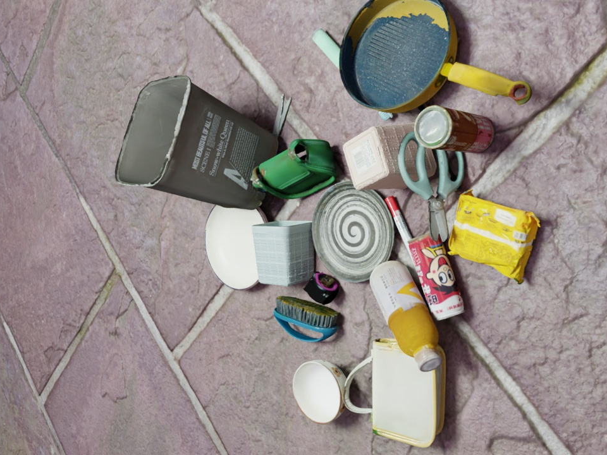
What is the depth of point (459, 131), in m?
0.792
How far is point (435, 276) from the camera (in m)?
0.885
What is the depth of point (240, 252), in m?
1.161
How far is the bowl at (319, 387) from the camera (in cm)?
106.0
